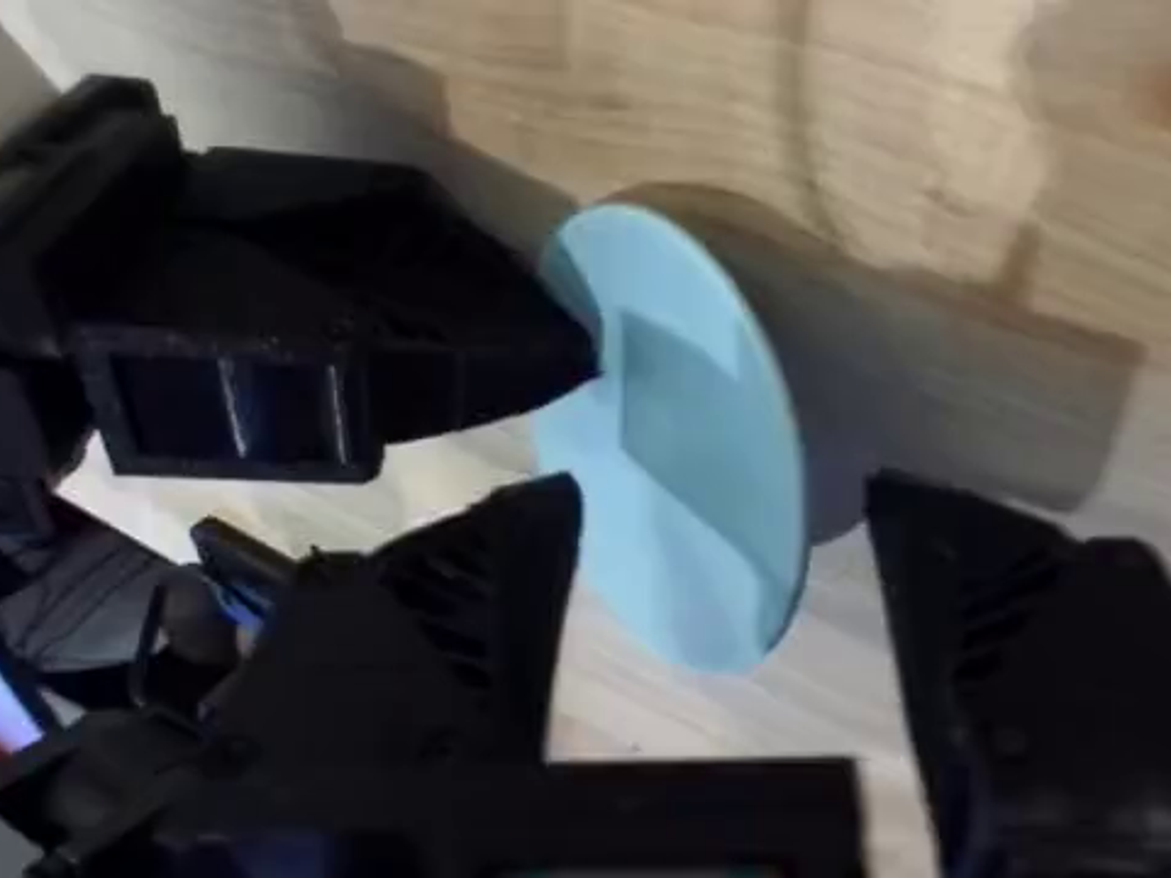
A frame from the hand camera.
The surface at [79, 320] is 95 mm above the table.
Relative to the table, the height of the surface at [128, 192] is 67 mm.
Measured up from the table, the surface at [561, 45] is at 0 mm.
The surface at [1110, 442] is 0 mm above the table.
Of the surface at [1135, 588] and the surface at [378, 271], the surface at [1135, 588] is higher.
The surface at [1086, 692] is 99 mm above the table.
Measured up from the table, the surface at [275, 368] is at 79 mm.
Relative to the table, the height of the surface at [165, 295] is 81 mm.
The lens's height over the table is 168 mm.
